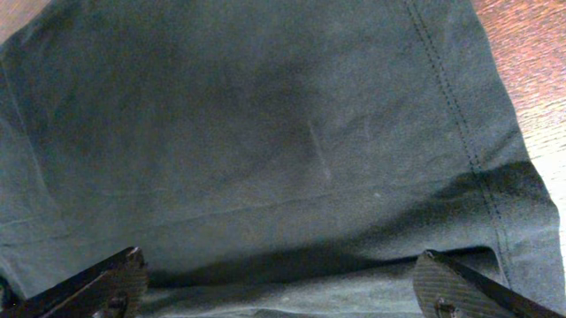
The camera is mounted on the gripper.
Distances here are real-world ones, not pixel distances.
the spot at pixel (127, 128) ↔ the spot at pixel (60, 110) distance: 8 cm
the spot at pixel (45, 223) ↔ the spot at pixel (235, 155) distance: 24 cm
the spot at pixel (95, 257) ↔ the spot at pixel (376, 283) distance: 26 cm
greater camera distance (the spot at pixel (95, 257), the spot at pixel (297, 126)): the spot at pixel (95, 257)
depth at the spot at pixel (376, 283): 18 cm
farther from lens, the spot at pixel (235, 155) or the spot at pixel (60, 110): the spot at pixel (60, 110)
